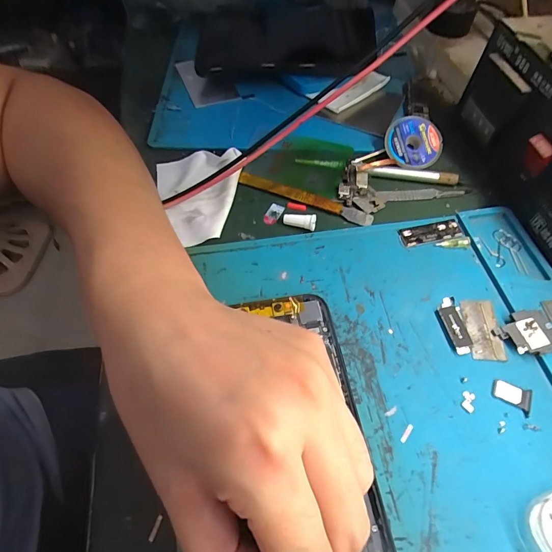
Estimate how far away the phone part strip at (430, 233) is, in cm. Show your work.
Endpoints: (400, 239), (460, 227)
Actual span ≈ 4.3 cm
Span in pixels = sqrt((460 - 400)^2 + (239 - 227)^2) = 61 px
Focal length ≈ 360 px
Depth = focal length * actual span / span in pixels = 360 * 4.3 / 61 = 25.4 cm
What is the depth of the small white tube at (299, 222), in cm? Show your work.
Endpoints: (282, 222), (316, 223)
Actual span ≈ 2.4 cm
Span in pixels = sqrt((316 - 282)^2 + (223 - 222)^2) = 34 px
Depth = focal length * actual span / span in pixels = 360 * 2.4 / 34 = 25.4 cm
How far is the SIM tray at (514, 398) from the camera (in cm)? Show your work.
Endpoints: (491, 390), (531, 404)
Actual span ≈ 2.3 cm
Span in pixels = sqrt((531 - 491)^2 + (404 - 390)^2) = 42 px
Depth = focal length * actual span / span in pixels = 360 * 2.3 / 42 = 19.7 cm
